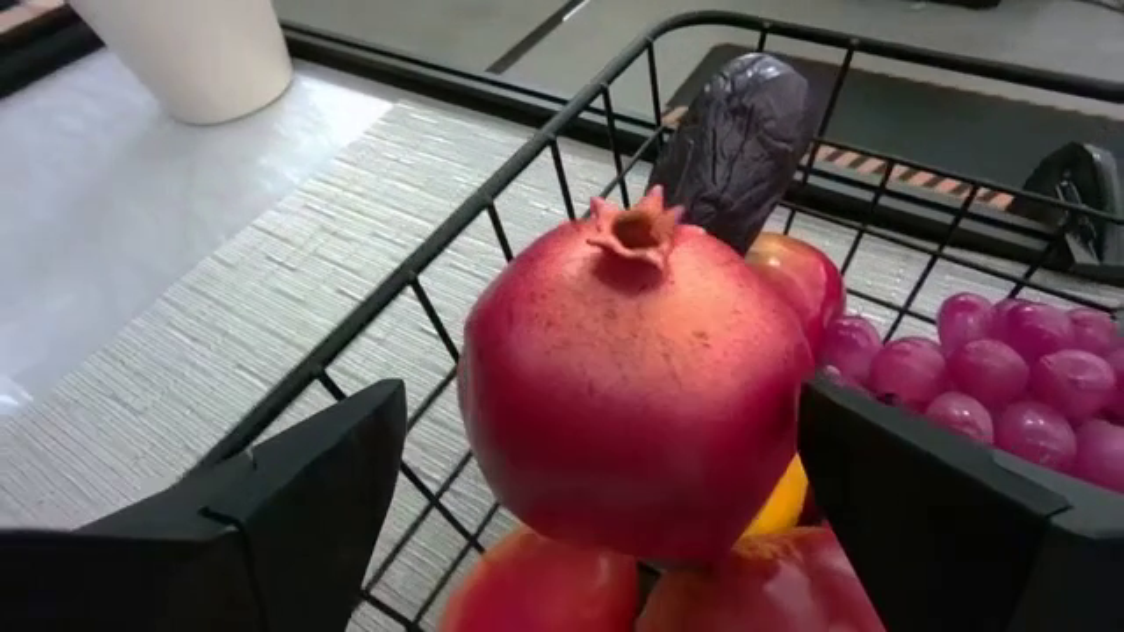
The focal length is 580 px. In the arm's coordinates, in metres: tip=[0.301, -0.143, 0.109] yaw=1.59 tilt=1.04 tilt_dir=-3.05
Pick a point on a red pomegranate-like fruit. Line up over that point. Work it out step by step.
Red pomegranate-like fruit: pixel (641, 404)
Going straight down, the gripper lands at: (612, 410)
Error right in the picture ≈ 0.006 m
Error up in the picture ≈ -0.004 m
Picture right, in the arm's axes = (cos(yaw), sin(yaw)) = (cos(1.59), sin(1.59)) = (-0.019, 1.000)
Picture up, in the arm's axes = (-sin(yaw), cos(yaw)) = (-1.000, -0.019)
Move = error right · picture right + error up · picture up = 0.006 · (-0.019, 1.000) + (-0.004) · (-1.000, -0.019) = (0.004, 0.006) m
Target = tip + move = (0.301, -0.143) + (0.004, 0.006) = (0.305, -0.137) m
Distance to move = √(0.004² + 0.006²) = 0.007 m
Lined up before moving (within 0.02 m)? 0.007 < 0.02, so yes
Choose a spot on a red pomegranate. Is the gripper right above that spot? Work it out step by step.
Red pomegranate: pixel (525, 438)
Going straight down, the gripper lands at: (612, 410)
Error right in the picture ≈ -0.016 m
Error up in the picture ≈ -0.005 m
Picture right, in the arm's axes = (cos(yaw), sin(yaw)) = (cos(1.59), sin(1.59)) = (-0.019, 1.000)
Picture up, in the arm's axes = (-sin(yaw), cos(yaw)) = (-1.000, -0.019)
Move = error right · picture right + error up · picture up = -0.016 · (-0.019, 1.000) + (-0.005) · (-1.000, -0.019) = (0.005, -0.016) m
Target = tip + move = (0.301, -0.143) + (0.005, -0.016) = (0.306, -0.159) m
Distance to move = √(0.005² + (-0.016)²) = 0.017 m
Lined up (within 0.02 m)? 0.017 < 0.02, so yes
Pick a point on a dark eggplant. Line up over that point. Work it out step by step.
Dark eggplant: pixel (738, 143)
Going straight down, the gripper lands at: (612, 410)
Error right in the picture ≈ 0.042 m
Error up in the picture ≈ 0.091 m
Picture right, in the arm's axes = (cos(yaw), sin(yaw)) = (cos(1.59), sin(1.59)) = (-0.019, 1.000)
Picture up, in the arm's axes = (-sin(yaw), cos(yaw)) = (-1.000, -0.019)
Move = error right · picture right + error up · picture up = 0.042 · (-0.019, 1.000) + 0.091 · (-1.000, -0.019) = (-0.092, 0.040) m
Target = tip + move = (0.301, -0.143) + (-0.092, 0.040) = (0.209, -0.103) m
Distance to move = √((-0.092)² + 0.040²) = 0.100 m
Lined up before moving (within 0.02 m)? 0.100 ≥ 0.02, so no
